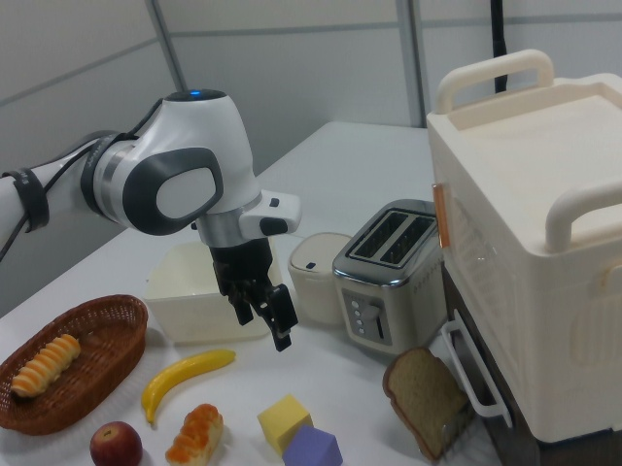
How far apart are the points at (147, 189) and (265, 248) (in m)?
0.194
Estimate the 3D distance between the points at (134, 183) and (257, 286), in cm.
22.2
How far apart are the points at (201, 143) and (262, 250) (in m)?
0.166
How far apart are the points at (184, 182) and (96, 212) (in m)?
0.134
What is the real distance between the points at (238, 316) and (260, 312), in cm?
9.7
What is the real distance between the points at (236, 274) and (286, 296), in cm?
6.7
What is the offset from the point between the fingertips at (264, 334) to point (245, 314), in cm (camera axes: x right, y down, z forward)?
-3.0, -2.5, 2.5
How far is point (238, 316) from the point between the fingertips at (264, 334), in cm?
4.8
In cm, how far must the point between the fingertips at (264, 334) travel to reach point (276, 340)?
5.5
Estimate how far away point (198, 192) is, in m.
0.621
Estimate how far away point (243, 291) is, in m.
0.760
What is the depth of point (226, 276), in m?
0.736
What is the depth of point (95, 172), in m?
0.631
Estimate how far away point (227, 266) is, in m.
0.726
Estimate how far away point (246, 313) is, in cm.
84.8
